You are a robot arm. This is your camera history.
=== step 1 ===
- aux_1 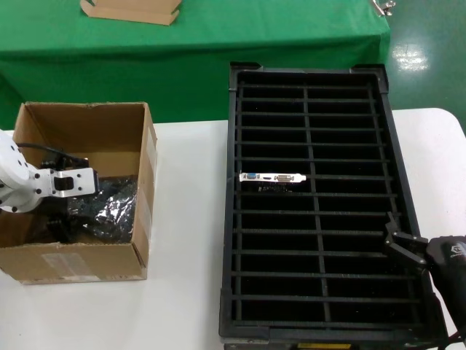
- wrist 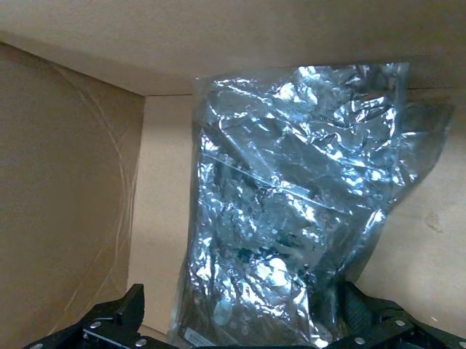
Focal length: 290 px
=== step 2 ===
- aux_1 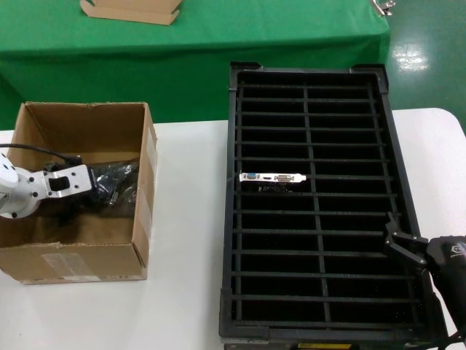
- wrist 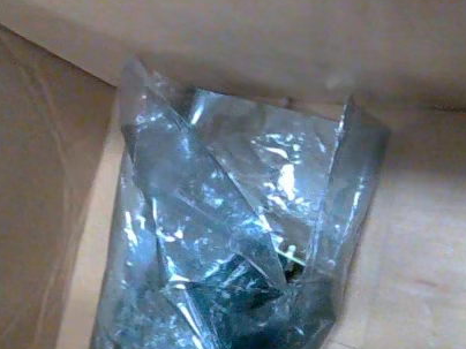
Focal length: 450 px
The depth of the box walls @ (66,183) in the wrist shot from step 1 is 23 centimetres.
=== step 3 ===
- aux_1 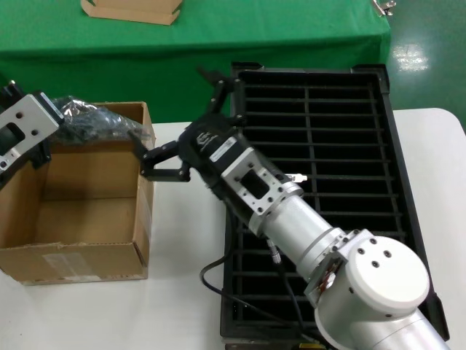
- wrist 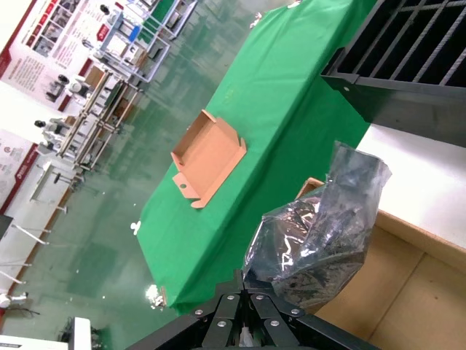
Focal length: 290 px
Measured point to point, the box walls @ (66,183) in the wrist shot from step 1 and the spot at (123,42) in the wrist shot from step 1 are 13 centimetres apart.
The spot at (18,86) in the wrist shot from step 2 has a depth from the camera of 24 centimetres.
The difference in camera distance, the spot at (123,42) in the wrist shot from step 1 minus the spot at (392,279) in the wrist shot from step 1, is -4 centimetres.
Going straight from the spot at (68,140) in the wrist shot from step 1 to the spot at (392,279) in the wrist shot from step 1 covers 26 centimetres.
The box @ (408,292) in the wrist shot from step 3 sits 41 centimetres from the camera.
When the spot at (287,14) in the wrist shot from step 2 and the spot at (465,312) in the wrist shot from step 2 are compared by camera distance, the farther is the spot at (465,312) in the wrist shot from step 2.
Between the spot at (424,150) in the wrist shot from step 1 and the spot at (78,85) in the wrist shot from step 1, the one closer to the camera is the spot at (424,150) in the wrist shot from step 1.
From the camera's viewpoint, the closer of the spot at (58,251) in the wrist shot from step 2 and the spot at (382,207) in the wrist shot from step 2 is the spot at (382,207) in the wrist shot from step 2.
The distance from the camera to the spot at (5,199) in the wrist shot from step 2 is 24 centimetres.
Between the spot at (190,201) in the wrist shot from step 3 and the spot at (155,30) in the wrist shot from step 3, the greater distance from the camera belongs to the spot at (155,30) in the wrist shot from step 3.
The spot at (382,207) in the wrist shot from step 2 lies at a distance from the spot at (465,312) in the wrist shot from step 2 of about 6 centimetres.
